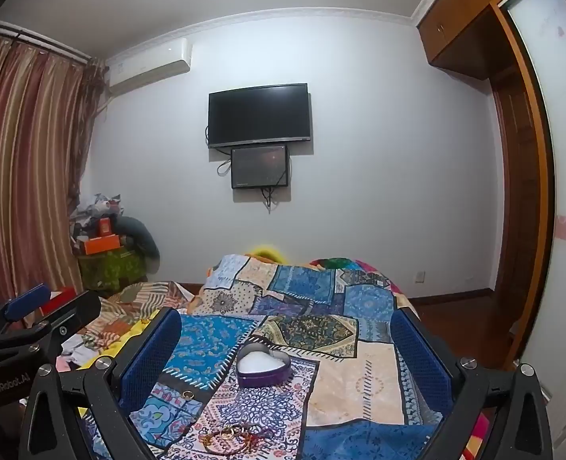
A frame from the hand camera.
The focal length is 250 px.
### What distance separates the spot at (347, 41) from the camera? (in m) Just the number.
1.48

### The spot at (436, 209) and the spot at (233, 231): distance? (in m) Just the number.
1.55

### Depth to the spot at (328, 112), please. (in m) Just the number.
1.59

